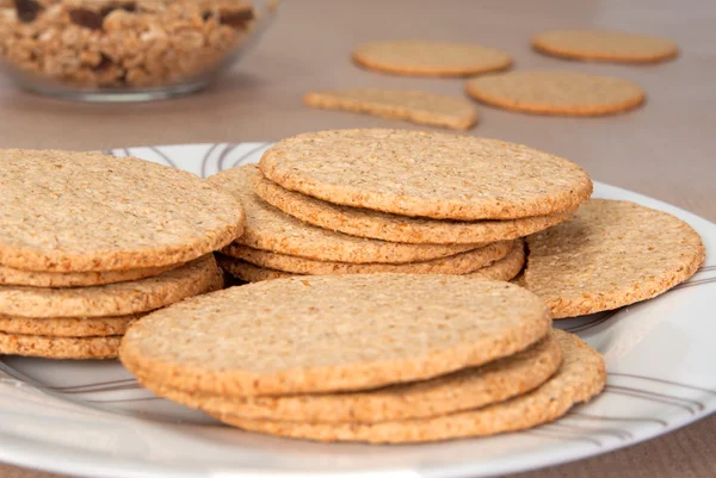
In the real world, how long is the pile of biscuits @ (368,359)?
0.080 metres
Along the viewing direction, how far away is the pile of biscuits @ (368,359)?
0.230 metres
